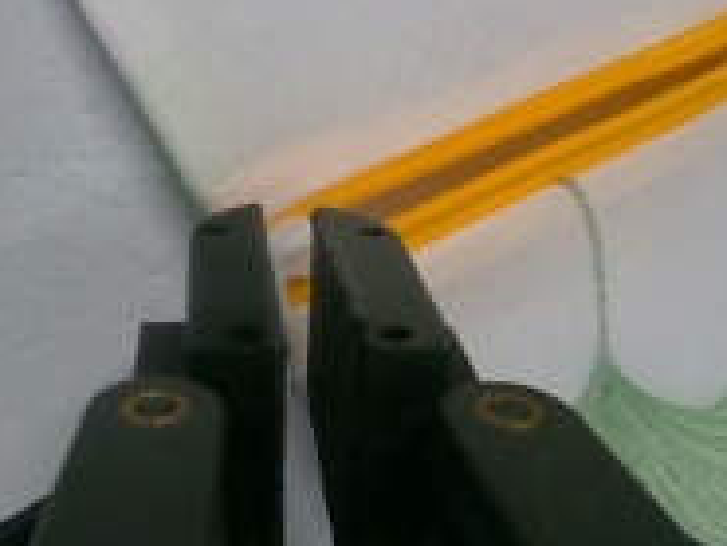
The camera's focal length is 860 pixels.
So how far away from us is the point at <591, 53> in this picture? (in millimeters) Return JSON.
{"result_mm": 166}
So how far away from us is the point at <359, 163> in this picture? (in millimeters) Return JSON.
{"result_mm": 136}
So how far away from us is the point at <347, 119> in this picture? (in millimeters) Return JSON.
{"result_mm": 138}
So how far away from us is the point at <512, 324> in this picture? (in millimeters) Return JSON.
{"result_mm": 137}
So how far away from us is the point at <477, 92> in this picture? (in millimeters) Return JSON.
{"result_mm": 151}
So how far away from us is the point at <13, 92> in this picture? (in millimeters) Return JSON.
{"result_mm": 121}
